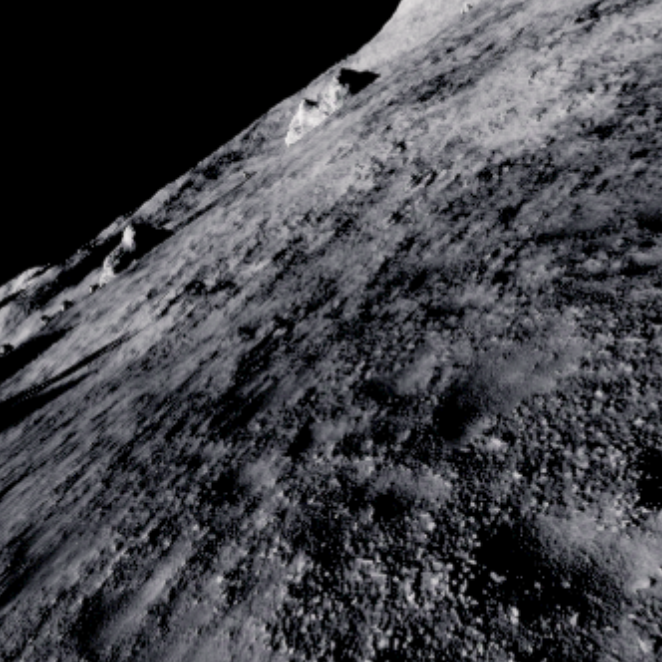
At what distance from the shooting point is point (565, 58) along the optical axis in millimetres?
25818

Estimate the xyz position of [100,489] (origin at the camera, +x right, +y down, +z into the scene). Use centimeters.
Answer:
(-371, 256, 966)

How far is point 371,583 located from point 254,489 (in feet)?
8.76

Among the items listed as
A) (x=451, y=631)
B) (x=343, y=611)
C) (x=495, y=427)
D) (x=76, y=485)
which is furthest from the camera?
(x=76, y=485)

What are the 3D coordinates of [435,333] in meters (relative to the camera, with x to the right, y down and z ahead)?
(1.32, 0.07, 8.87)

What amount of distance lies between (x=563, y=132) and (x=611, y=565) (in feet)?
49.8

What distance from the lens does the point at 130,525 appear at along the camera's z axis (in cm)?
761

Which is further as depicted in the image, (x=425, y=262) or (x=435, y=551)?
(x=425, y=262)

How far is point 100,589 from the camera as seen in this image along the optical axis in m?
6.31

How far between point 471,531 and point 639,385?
6.10ft

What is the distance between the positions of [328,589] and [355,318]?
297 inches

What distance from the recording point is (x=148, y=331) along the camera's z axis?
28.0m

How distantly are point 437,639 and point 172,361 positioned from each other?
50.0 ft

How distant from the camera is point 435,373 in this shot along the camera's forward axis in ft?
24.8

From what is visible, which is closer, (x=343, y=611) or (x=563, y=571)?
(x=563, y=571)

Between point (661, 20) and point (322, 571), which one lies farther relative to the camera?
point (661, 20)

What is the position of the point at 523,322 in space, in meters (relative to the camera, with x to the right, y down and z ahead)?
(2.12, -0.07, 7.76)

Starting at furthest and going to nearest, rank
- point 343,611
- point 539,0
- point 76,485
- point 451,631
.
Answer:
point 539,0 > point 76,485 > point 343,611 > point 451,631

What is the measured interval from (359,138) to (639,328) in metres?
42.9

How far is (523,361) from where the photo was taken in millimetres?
6746

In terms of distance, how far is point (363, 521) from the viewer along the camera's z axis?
5.27 metres

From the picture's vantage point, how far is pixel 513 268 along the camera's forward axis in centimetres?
984

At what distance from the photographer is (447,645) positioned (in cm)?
366
